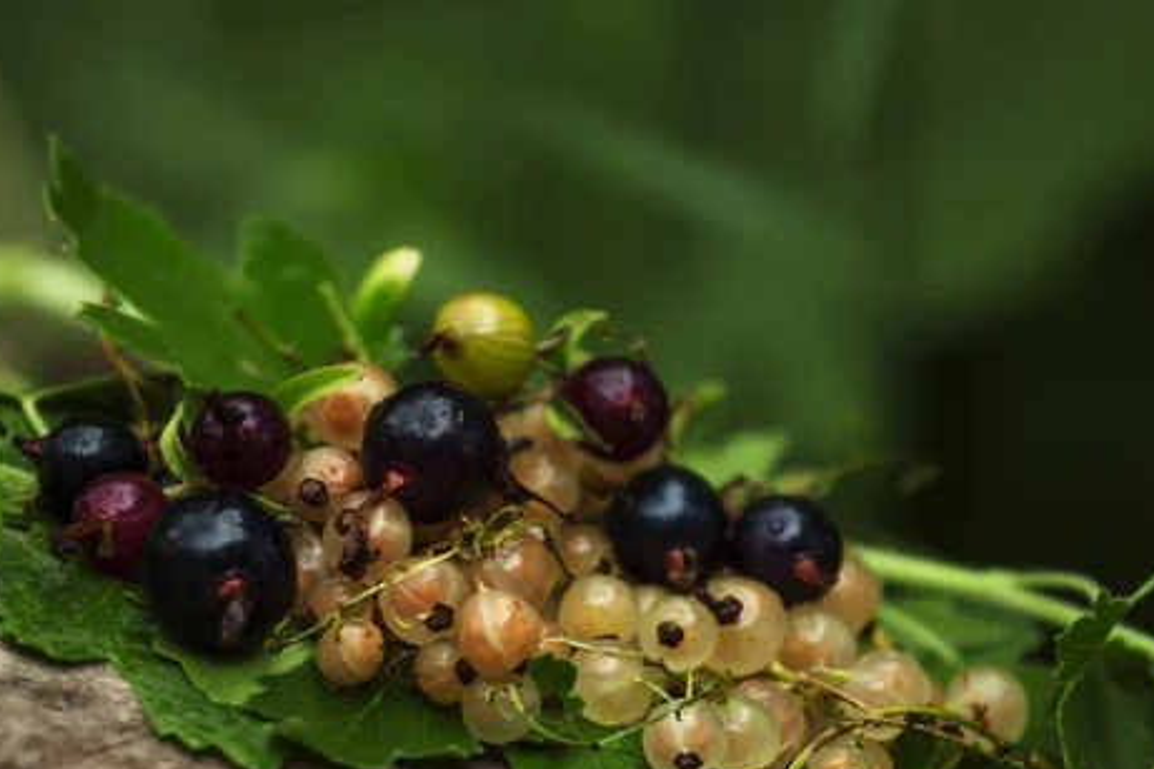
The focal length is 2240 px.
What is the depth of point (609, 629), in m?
0.212
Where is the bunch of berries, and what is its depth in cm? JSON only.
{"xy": [529, 564], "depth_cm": 21.4}
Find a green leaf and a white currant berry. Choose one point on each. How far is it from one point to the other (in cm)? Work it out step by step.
Green leaf: at (161, 286), depth ≈ 23.3 cm
White currant berry: at (782, 717), depth ≈ 21.3 cm
Difference in the image plane ≈ 7.5 cm
Depth difference = 23.3 - 21.3 = 2.0 cm
Straight-line distance = sqrt(difference in the image plane^2 + depth difference^2) = sqrt(7.5^2 + 2.0^2) = 7.8 cm
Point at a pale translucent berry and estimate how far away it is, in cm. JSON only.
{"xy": [749, 627], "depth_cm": 21.4}
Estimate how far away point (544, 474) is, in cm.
22.3
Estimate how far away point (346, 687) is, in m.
0.207
